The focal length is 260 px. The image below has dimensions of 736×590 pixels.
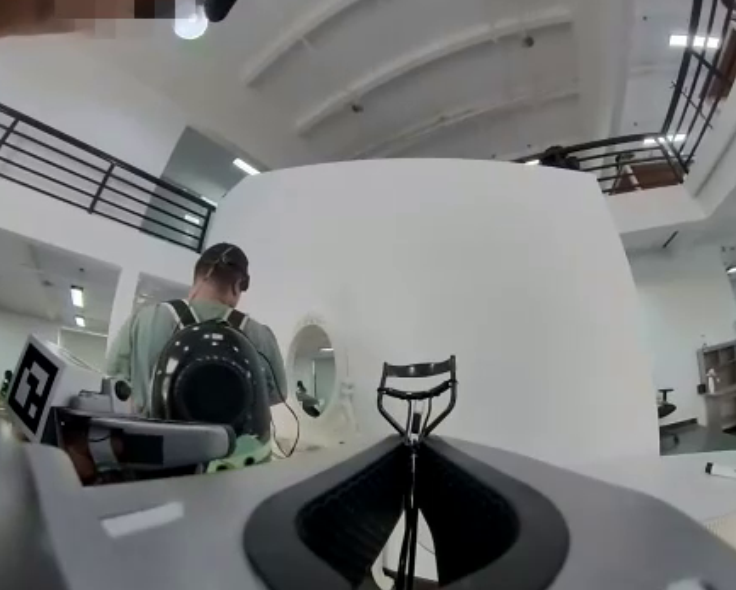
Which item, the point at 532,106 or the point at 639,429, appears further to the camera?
the point at 532,106

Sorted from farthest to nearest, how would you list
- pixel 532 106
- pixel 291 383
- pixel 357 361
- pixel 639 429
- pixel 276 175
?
pixel 532 106, pixel 276 175, pixel 291 383, pixel 357 361, pixel 639 429

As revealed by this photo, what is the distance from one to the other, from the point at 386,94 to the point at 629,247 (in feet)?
15.989

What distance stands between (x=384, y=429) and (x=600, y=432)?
0.988m

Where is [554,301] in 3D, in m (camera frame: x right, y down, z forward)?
(0.770, 0.015, 0.889)

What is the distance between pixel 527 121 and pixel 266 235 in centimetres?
552.4

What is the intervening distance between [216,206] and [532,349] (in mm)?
4406

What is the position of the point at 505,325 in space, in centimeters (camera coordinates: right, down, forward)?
(58.8, 12.6, 99.1)

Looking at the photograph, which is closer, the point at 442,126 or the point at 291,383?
the point at 291,383

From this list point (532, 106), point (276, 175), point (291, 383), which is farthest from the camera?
point (532, 106)

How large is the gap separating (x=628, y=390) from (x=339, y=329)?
1.486 metres

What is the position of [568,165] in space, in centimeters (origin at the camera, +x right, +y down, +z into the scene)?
(232.5, -165.0, 236.7)

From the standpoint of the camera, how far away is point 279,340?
187.3cm

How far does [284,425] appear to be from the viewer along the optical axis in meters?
1.547

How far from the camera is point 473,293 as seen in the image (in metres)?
1.118

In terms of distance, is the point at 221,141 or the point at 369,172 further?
the point at 221,141

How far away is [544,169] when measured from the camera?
3.461ft

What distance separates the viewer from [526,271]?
3.273ft

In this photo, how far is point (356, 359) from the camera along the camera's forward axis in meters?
1.421

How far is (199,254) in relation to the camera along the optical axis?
11.273ft

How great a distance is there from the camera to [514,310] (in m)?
0.987

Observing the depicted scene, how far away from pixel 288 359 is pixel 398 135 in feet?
17.946

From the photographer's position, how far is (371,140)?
5.482 m
